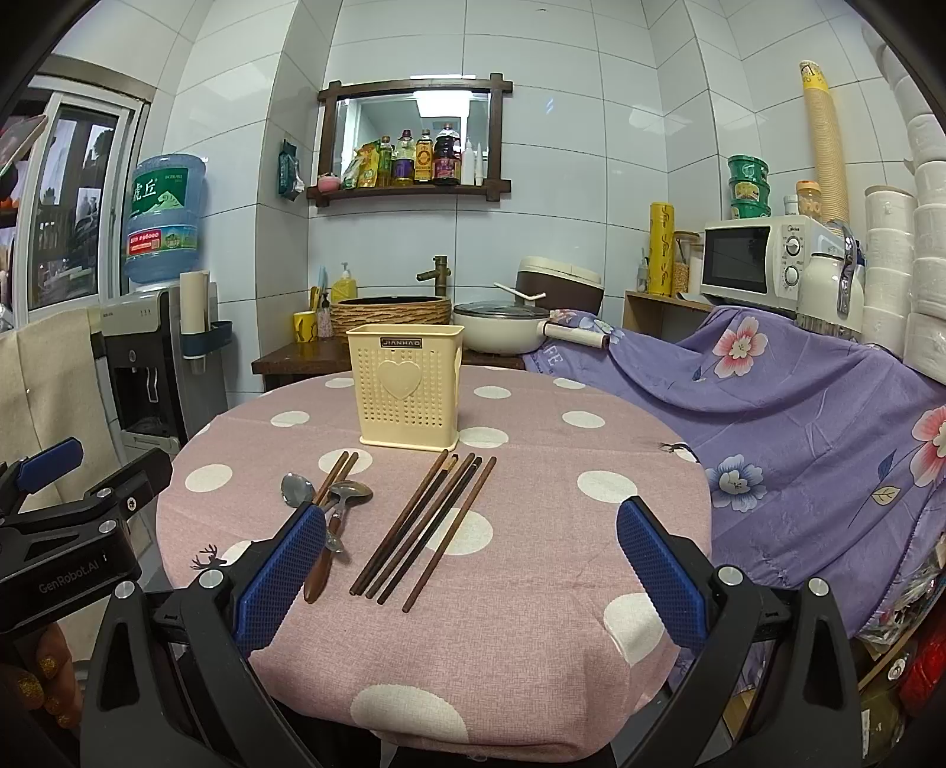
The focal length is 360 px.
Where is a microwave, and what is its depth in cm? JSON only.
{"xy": [754, 260], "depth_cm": 71.1}
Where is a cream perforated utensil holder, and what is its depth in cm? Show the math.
Position in the image: (405, 369)
Opposite edges: (354, 383), (458, 388)
Apparent size = sqrt((458 - 354)^2 + (388 - 383)^2) = 104 px
Actual size: about 13.5 cm
Depth = focal length * actual size / apparent size = 360 * 13.5 / 104 = 46.7 cm
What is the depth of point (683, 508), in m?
0.339
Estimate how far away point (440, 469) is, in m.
0.430
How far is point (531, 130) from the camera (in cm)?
113.4
